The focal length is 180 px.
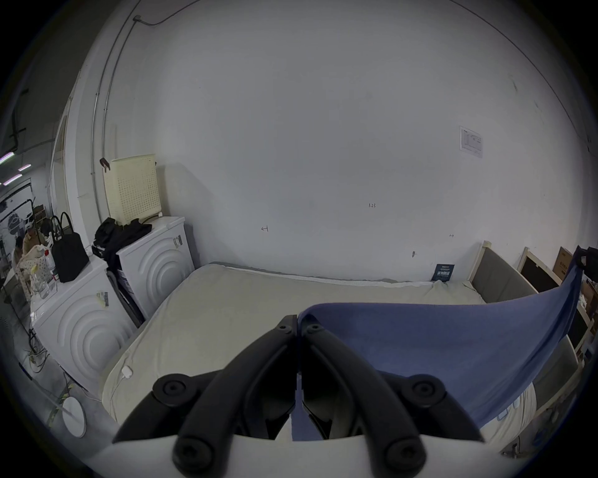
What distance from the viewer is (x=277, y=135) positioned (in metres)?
0.888

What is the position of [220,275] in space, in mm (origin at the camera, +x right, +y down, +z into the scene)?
(-504, 226, 1041)

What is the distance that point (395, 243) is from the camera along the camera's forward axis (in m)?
0.997

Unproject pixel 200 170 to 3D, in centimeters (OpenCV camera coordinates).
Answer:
(-68.6, -48.7, 105.1)

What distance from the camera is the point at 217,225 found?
118.8 cm

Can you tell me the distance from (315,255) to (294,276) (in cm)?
19.2

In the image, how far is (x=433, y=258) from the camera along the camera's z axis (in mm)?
980

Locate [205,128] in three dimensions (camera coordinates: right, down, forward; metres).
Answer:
(-0.628, -0.751, 0.929)

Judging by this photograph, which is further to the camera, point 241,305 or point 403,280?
point 403,280

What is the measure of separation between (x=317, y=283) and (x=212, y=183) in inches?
37.19

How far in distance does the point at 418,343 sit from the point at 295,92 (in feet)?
3.720

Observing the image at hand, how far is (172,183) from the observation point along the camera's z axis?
3.705 ft

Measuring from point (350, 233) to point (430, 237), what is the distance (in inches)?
21.34

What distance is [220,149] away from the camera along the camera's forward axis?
3.187 feet

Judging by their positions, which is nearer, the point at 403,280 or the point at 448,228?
the point at 448,228

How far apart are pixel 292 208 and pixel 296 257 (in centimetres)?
33.2

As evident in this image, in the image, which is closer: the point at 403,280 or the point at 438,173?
the point at 438,173

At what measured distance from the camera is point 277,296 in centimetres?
89.9

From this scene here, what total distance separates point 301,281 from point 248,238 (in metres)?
0.469

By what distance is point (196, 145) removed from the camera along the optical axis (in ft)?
3.235

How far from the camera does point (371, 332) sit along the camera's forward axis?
0.149 m
